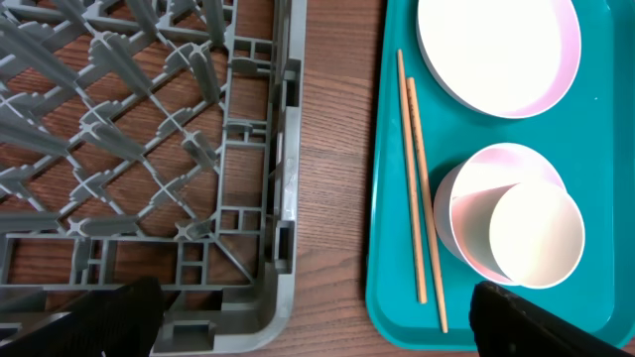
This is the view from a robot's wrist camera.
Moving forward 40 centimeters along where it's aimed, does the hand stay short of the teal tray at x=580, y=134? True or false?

False.

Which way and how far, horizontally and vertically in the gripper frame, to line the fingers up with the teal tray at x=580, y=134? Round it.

Right: 29 centimeters; down: 4 centimeters.

